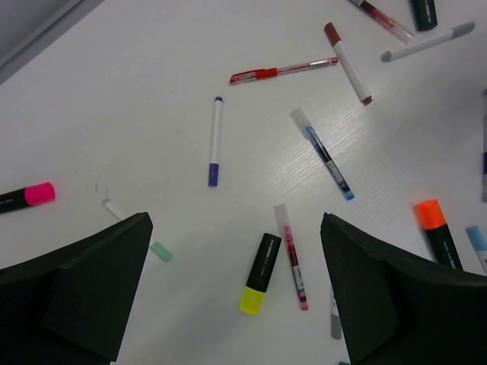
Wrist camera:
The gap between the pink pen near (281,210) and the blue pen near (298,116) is 71 mm.
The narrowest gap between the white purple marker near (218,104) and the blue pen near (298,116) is 92 mm.
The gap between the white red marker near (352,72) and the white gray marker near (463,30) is 37 mm.
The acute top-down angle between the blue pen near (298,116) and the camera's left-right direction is 58°.
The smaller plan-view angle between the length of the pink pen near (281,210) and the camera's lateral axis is 75°.
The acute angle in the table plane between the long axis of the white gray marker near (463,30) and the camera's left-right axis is 19°.
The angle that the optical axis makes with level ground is 84°.
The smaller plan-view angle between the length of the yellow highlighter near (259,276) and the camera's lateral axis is 71°.
